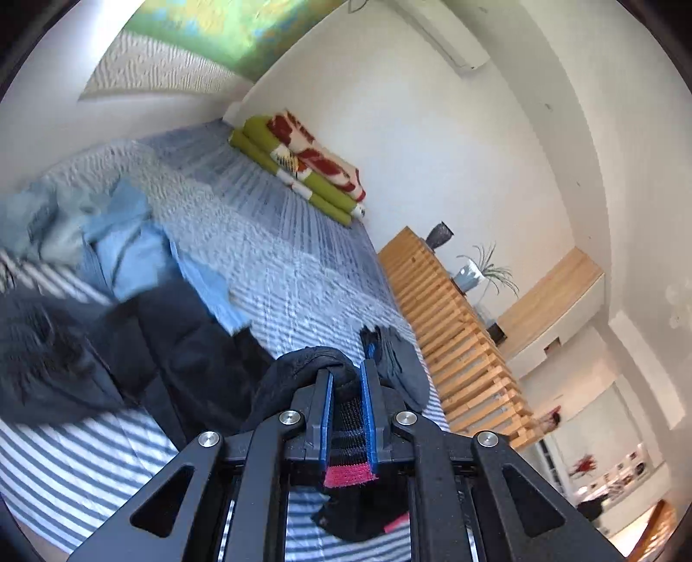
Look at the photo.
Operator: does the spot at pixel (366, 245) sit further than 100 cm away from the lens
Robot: yes
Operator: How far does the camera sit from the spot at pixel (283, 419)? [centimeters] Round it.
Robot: 8 cm
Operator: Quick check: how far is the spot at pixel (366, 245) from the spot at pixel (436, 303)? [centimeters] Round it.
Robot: 71 cm
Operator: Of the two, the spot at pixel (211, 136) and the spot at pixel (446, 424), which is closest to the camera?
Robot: the spot at pixel (446, 424)
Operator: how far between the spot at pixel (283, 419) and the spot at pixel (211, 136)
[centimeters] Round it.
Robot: 151 cm
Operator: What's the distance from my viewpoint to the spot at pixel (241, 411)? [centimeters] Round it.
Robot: 35 cm
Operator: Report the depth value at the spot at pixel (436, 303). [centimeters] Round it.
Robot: 124 cm
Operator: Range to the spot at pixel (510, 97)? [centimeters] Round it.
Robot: 147 cm
